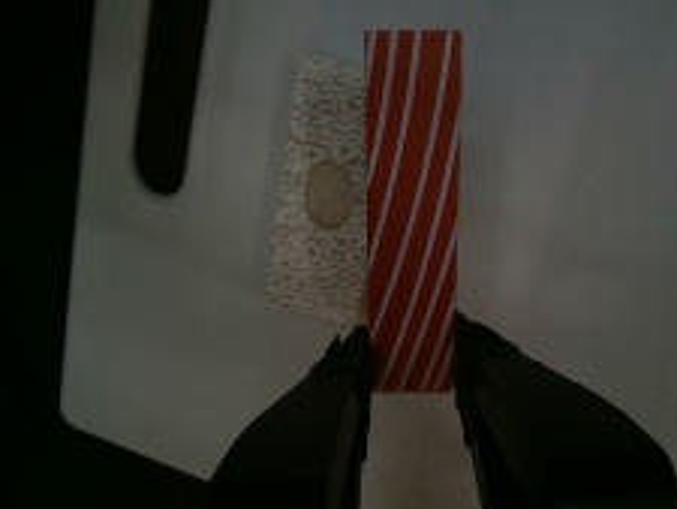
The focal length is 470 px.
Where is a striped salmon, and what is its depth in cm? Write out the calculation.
Position in the image: (410, 209)
Edges: (368, 212), (455, 212)
Size in pixels = 455 - 368 = 87 px
True size ≈ 2.4 cm
Depth = focal length · true size / size in pixels = 470 · 2.4 / 87 = 13.0 cm
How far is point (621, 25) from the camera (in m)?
0.174
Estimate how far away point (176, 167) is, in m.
0.198
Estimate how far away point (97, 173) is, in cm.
20.1
